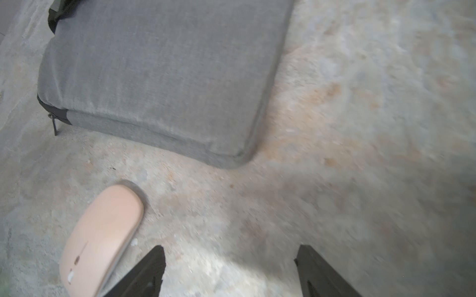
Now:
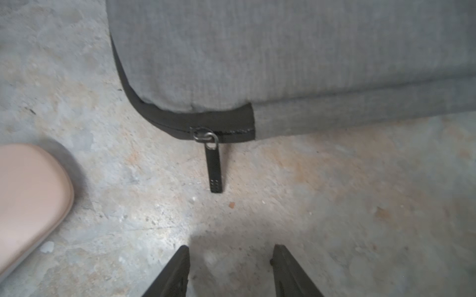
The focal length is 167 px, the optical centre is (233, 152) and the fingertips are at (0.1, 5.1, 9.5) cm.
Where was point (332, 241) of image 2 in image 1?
[300, 189]
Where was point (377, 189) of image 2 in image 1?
[321, 147]
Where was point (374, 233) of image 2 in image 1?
[328, 176]
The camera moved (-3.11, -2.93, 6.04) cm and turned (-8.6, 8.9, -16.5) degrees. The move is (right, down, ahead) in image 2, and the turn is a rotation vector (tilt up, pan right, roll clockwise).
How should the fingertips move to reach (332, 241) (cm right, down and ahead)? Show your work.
Same point in image 1: (300, 189)
Lens distortion: small
Corrected for the turn = (300, 189) rotated by (8.6, -8.9, 16.5) degrees = (262, 175)
Shift in x = 262 - 332 = -70 px
Pixels from centre = 262 - 233 = 29 px
Depth = (focal length * move right - pixels from centre * move ahead) / shift = (167 * (-3.11) - 29 * 6.04) / (-70) = (-519.37 - 175.16) / (-70) = -694.53 / (-70) = 9.9 cm
Right of the camera ~ 5.9 cm
Down from the camera ~ 5.0 cm
From the fingertips = (right, down, depth) - fingertips = (5.9, 5.0, 9.9) - (0.1, 5.1, 9.5) = (5.8, -0.1, 0.4) cm
If I closed now, would that point be between the fingertips? no
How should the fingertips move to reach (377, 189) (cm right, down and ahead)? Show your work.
Same point in image 1: (321, 147)
Lens distortion: small
Corrected for the turn = (321, 147) rotated by (8.6, -8.9, 16.5) degrees = (292, 143)
Shift in x = 292 - 377 = -85 px
Pixels from centre = 292 - 233 = 59 px
Depth = (focal length * move right - pixels from centre * move ahead) / shift = (167 * (-3.11) - 59 * 6.04) / (-85) = (-519.37 - 356.36) / (-85) = -875.73 / (-85) = 10.3 cm
Right of the camera ~ 8.9 cm
Down from the camera ~ 2.1 cm
From the fingertips = (right, down, depth) - fingertips = (8.9, 2.1, 10.3) - (0.1, 5.1, 9.5) = (8.8, -3.0, 0.8) cm
If I closed now, would that point be between the fingertips? no
